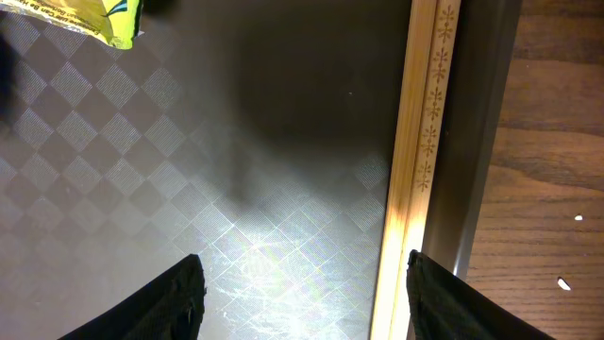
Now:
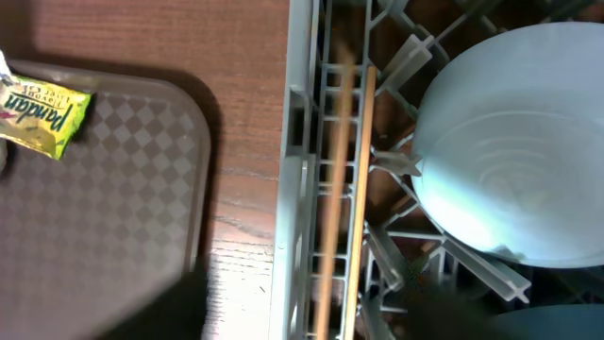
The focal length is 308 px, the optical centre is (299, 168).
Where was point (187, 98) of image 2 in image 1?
out of view
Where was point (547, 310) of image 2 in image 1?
out of view
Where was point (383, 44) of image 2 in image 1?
out of view
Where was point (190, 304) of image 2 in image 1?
on the gripper
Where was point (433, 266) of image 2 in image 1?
out of view
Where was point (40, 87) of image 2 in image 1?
out of view
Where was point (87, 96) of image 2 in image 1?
out of view
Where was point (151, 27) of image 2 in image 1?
out of view
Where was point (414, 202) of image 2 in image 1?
out of view
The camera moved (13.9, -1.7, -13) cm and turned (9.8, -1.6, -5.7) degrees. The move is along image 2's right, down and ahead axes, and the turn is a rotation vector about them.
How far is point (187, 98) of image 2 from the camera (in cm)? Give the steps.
In image 1: out of view, so can't triangulate
Depth ~ 23.5 cm
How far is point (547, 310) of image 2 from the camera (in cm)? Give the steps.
In image 1: out of view, so can't triangulate
Depth ~ 13.8 cm
